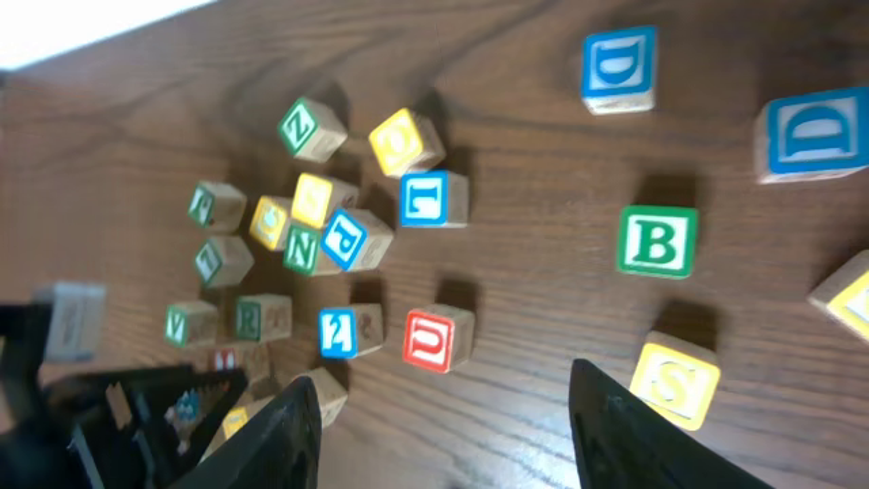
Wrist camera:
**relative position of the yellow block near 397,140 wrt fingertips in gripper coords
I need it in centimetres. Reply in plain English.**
Should be 2.0 centimetres left, 1.8 centimetres up and 18.9 centimetres forward.

